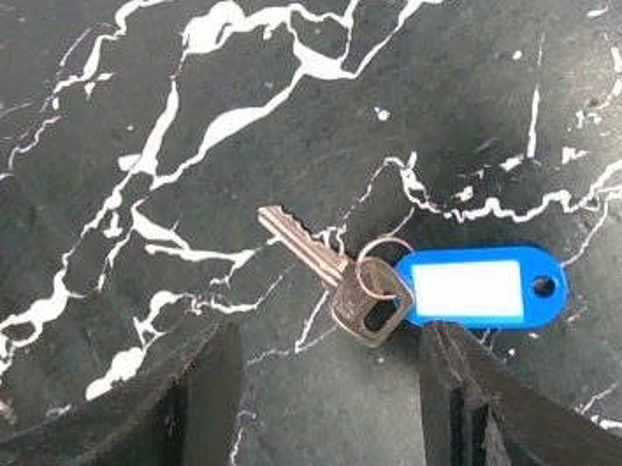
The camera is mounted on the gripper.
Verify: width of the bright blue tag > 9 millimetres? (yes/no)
Yes.
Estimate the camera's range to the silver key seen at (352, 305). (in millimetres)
Estimated at 203 millimetres.
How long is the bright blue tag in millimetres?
It's about 42 millimetres long.
